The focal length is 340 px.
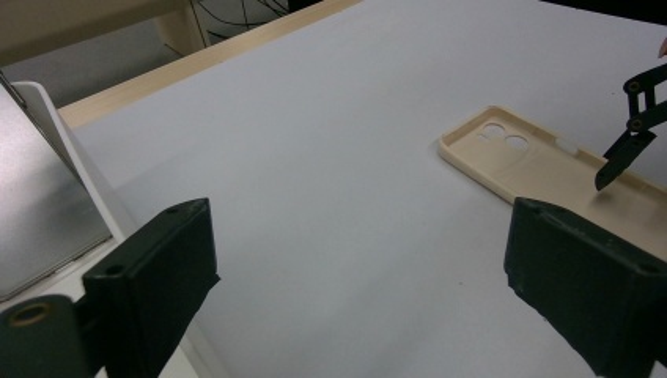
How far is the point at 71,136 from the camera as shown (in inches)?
7.56

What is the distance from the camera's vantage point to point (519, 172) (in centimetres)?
26.4

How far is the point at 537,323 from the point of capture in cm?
18.7

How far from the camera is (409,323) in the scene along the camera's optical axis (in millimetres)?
190

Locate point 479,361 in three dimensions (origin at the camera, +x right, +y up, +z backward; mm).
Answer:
(75, -89, -175)

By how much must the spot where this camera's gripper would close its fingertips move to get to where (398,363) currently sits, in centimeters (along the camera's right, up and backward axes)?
(2.4, -8.3, -6.3)

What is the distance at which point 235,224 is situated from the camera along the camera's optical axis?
24.4 centimetres

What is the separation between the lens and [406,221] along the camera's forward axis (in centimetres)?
23.9

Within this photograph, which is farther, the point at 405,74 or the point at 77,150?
the point at 405,74

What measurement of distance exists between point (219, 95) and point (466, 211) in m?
0.272

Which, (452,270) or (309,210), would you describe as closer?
(452,270)

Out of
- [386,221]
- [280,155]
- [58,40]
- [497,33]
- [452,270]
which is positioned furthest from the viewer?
[58,40]

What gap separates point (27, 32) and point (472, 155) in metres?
1.622

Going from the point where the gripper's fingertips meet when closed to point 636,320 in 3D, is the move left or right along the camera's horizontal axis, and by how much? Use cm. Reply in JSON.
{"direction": "right", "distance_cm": 4.3}

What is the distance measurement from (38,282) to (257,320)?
0.487 ft

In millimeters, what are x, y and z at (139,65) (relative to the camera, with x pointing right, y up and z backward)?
(-1073, 686, -1872)

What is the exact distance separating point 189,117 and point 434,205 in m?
0.249

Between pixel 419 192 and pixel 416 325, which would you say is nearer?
pixel 416 325

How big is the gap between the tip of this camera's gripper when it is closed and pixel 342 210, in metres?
0.135

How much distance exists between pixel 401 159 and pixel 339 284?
12.1 cm

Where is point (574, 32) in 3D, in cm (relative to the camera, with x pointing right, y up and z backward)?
(29.1, 18.9, -40.8)

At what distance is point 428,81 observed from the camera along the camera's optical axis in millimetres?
359

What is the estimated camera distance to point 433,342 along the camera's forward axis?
183 millimetres

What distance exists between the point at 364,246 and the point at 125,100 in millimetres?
359

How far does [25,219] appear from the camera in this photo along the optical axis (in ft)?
0.680

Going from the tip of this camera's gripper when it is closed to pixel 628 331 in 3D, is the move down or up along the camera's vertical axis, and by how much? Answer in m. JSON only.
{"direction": "down", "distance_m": 0.017}

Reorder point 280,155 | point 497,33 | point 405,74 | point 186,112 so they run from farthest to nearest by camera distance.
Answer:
point 497,33, point 405,74, point 186,112, point 280,155
